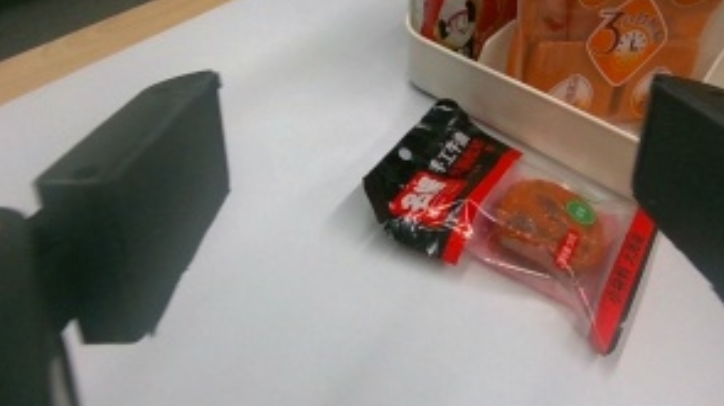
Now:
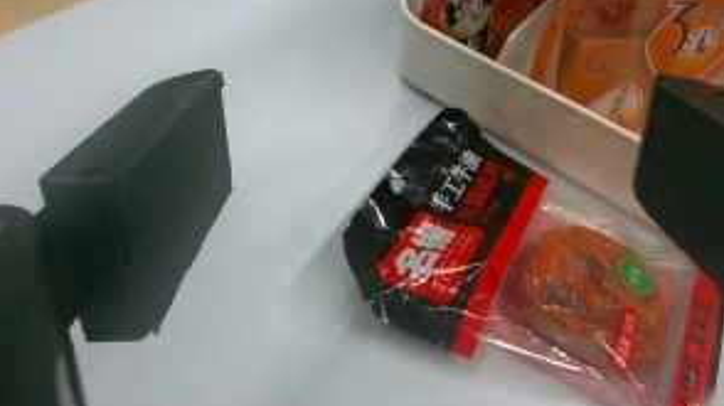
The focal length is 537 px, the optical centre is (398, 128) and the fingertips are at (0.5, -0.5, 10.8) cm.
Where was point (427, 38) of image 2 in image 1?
[426, 48]
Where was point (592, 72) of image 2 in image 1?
[549, 67]
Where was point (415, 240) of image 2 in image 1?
[416, 188]
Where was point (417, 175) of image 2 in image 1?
[419, 148]
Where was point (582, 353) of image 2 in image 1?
[534, 256]
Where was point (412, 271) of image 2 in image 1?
[413, 207]
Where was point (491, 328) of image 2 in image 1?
[471, 245]
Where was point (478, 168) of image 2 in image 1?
[467, 144]
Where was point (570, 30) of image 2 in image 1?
[529, 37]
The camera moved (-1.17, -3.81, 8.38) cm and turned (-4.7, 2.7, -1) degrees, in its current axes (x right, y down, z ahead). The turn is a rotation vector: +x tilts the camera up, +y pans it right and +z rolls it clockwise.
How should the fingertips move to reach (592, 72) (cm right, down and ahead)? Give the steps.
In image 1: (549, 67)
Lens distortion: small
Corrected for the turn = (549, 67) rotated by (4.7, -2.7, 1) degrees = (525, 25)
Shift in x = 525 - 592 = -67 px
Pixels from centre = 525 - 398 = 127 px
Depth = (focal length × move right - pixels from centre × move ahead) / shift = (537 × (-1.17) - 127 × 8.38) / (-67) = (-628.29 - 1064.26) / (-67) = -1692.55 / (-67) = 25.3 cm
Right of the camera = (x - centre x) × depth / focal length = (592 - 398) × 25.3 / 537 = 9.1 cm
Down from the camera = (y - centre y) × depth / focal length = (72 - 128) × 25.3 / 537 = -2.6 cm
From the fingertips = (right, down, depth) - fingertips = (9.1, -2.6, 25.3) - (0.5, -0.5, 10.8) = (8.6, -2.1, 14.5) cm
If I closed now, would that point be between the fingertips? no
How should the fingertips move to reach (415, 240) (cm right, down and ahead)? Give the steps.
In image 1: (416, 188)
Lens distortion: small
Corrected for the turn = (416, 188) rotated by (4.7, -2.7, 1) degrees = (390, 144)
Shift in y = 144 - 240 = -96 px
Pixels from centre = 144 - 128 = 16 px
Depth = (focal length × move down - pixels from centre × move ahead) / shift = (537 × (-3.81) - 16 × 8.38) / (-96) = (-2045.97 - 134.08) / (-96) = -2180.05 / (-96) = 22.7 cm
Right of the camera = (x - centre x) × depth / focal length = (415 - 398) × 22.7 / 537 = 0.7 cm
Down from the camera = (y - centre y) × depth / focal length = (240 - 128) × 22.7 / 537 = 4.7 cm
From the fingertips = (right, down, depth) - fingertips = (0.7, 4.7, 22.7) - (0.5, -0.5, 10.8) = (0.2, 5.2, 11.9) cm
If I closed now, would that point be between the fingertips? no
